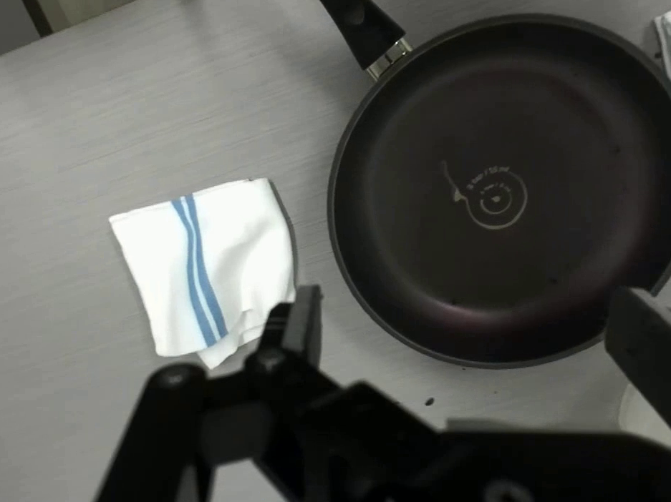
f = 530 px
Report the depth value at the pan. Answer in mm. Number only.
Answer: 475
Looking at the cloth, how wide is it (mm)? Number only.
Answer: 161
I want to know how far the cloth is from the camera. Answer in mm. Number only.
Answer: 476
